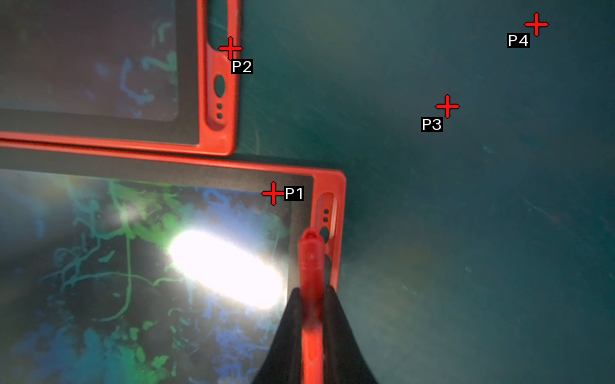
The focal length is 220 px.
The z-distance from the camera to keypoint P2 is 9.0 centimetres.
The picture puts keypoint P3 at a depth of 9.7 centimetres.
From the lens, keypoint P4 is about 9.1 centimetres away.
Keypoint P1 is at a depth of 10.1 centimetres.
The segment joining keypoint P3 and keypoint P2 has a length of 9.8 centimetres.
